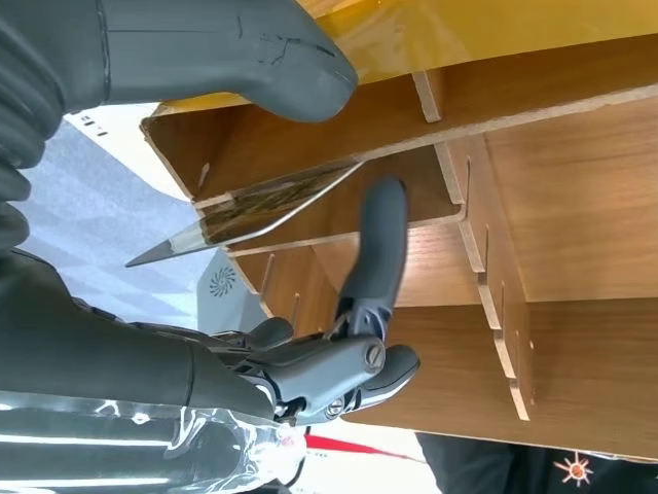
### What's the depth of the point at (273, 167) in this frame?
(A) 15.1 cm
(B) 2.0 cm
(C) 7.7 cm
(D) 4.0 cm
A

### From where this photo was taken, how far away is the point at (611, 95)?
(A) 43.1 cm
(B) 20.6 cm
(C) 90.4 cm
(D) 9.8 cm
D

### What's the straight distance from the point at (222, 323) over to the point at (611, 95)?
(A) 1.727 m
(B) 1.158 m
B

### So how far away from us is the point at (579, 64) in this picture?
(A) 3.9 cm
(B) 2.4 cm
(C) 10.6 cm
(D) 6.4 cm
C

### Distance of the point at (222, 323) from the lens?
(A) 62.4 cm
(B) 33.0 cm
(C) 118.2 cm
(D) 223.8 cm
C

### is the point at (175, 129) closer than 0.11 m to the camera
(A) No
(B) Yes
A

